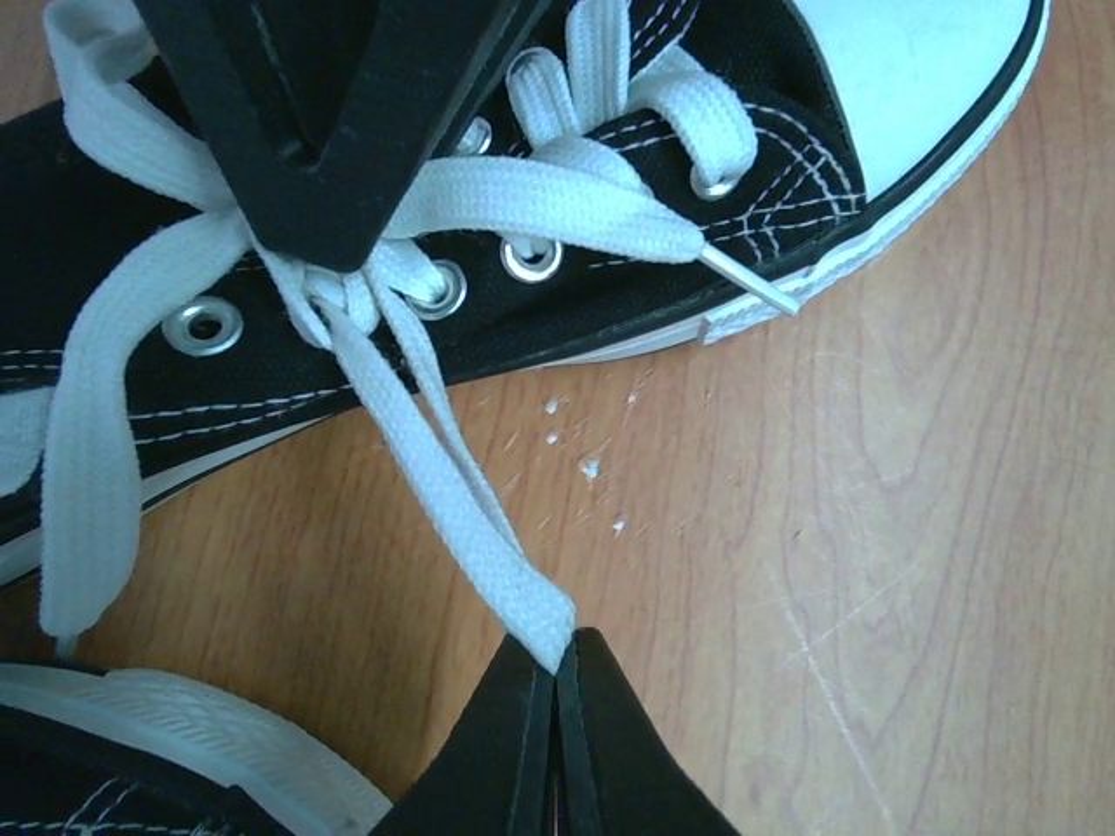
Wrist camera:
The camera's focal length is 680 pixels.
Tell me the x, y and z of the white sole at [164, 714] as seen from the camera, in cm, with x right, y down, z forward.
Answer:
-6.2, 4.7, 10.9
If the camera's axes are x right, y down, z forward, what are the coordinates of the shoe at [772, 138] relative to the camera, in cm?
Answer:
3.6, -4.6, 11.0
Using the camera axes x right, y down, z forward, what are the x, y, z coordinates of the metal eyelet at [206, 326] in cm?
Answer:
-5.5, -1.5, 10.9
